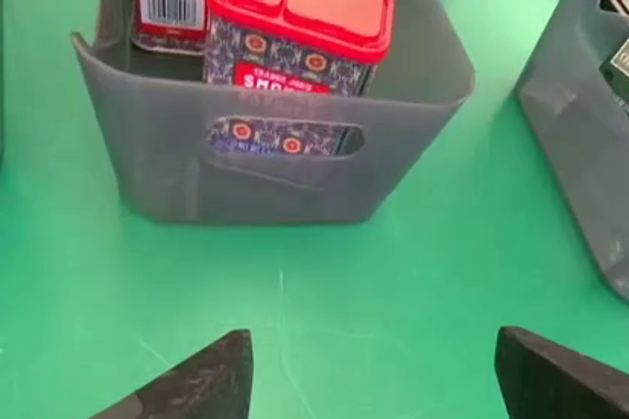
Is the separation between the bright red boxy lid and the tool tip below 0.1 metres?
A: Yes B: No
B: No
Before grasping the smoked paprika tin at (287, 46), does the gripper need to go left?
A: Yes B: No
A: Yes
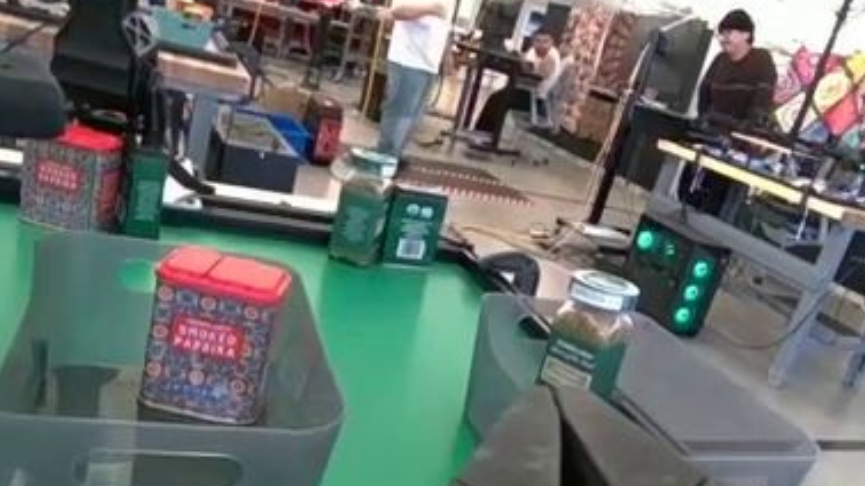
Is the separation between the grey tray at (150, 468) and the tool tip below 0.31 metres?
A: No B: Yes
B: Yes
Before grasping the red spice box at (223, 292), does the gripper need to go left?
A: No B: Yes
B: Yes
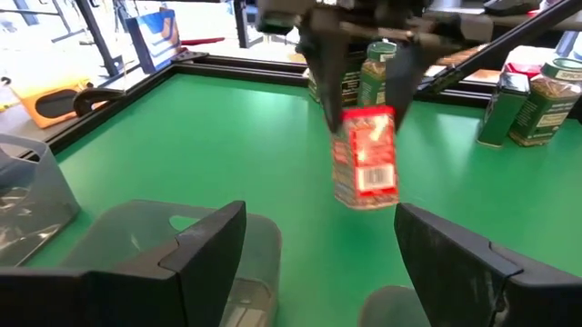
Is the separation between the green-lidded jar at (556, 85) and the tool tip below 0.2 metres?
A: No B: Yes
A: No
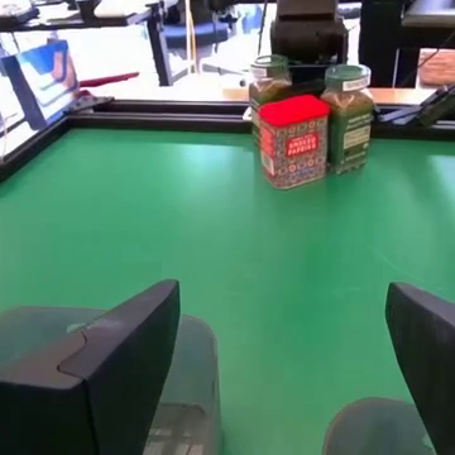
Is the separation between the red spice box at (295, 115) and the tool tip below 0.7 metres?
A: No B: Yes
B: Yes
